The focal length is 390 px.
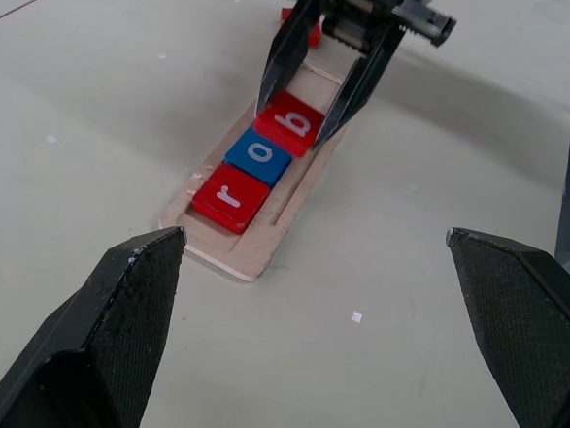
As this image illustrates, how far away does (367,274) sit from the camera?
20.1 centimetres

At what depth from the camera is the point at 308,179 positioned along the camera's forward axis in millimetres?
222

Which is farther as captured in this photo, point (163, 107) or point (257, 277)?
point (163, 107)

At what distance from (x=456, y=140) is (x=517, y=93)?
3.72 inches

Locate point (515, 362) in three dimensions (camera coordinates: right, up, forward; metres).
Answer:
(0.044, -0.029, 0.074)

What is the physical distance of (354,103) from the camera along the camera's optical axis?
0.20m

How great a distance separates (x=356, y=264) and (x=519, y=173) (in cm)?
14.8

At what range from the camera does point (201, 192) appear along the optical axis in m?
0.20

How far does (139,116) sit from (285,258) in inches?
4.61

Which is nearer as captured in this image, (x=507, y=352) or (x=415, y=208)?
(x=507, y=352)

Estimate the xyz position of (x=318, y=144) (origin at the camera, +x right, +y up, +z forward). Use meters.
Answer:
(0.017, 0.036, 0.199)

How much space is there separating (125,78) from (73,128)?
0.157 feet

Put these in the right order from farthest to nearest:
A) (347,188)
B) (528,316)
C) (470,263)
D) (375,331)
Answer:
(347,188), (375,331), (470,263), (528,316)

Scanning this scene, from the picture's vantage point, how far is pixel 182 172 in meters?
0.21

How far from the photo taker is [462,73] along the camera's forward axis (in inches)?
12.13

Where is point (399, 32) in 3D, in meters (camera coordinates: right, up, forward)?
(0.060, 0.096, 0.200)

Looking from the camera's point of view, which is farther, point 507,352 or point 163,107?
point 163,107

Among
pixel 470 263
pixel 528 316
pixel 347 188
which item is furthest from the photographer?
pixel 347 188

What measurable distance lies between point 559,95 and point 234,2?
10.99 inches

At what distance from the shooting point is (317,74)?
0.27m

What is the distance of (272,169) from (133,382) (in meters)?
0.16

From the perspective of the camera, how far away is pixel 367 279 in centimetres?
19.9

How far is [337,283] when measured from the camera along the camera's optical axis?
194 mm
